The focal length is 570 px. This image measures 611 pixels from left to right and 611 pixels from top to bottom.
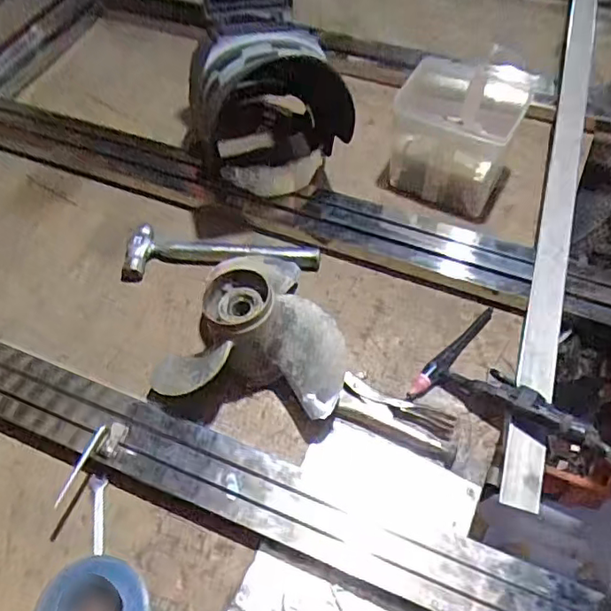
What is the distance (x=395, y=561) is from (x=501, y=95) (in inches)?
27.06

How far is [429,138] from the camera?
734mm

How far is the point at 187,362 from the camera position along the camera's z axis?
25.33 inches

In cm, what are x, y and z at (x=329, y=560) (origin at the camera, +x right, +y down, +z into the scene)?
(2.4, 25.1, 56.4)

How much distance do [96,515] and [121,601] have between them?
5.84 inches

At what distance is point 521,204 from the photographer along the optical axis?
858 millimetres

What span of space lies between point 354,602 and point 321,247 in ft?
1.399

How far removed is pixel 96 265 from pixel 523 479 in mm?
594

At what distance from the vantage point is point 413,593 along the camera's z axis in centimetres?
54.7

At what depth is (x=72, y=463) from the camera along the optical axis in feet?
2.091

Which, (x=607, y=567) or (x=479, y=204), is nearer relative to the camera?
(x=479, y=204)

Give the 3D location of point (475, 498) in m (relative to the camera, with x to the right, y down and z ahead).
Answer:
(0.186, 0.210, 0.624)

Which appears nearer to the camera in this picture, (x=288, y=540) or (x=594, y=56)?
(x=288, y=540)

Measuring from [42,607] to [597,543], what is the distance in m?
1.262

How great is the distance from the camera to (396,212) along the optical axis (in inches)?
31.53

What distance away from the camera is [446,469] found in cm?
63.4

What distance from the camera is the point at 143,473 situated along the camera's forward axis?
610 mm

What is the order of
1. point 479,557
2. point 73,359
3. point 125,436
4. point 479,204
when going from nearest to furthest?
1. point 479,557
2. point 125,436
3. point 73,359
4. point 479,204

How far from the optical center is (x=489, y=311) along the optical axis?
740 mm

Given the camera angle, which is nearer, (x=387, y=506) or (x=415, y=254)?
(x=387, y=506)

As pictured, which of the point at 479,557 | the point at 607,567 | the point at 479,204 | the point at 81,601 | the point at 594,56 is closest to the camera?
the point at 81,601

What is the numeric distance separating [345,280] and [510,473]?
31.1 cm

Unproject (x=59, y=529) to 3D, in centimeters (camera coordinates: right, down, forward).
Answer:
(-26.2, 24.0, 61.0)
